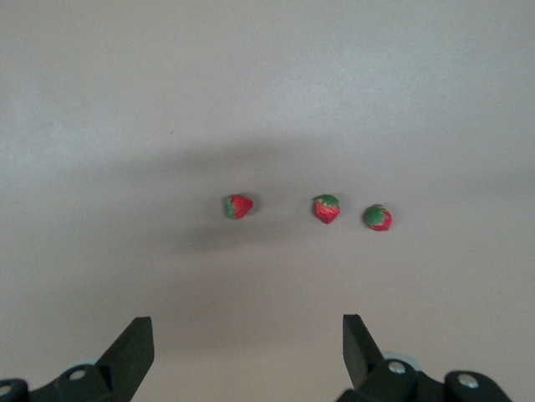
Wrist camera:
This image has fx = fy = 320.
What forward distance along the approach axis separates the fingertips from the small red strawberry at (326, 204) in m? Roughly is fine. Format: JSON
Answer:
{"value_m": 0.24}
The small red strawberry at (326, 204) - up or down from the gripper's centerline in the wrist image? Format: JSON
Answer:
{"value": "up"}
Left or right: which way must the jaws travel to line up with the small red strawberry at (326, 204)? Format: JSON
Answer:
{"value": "right"}
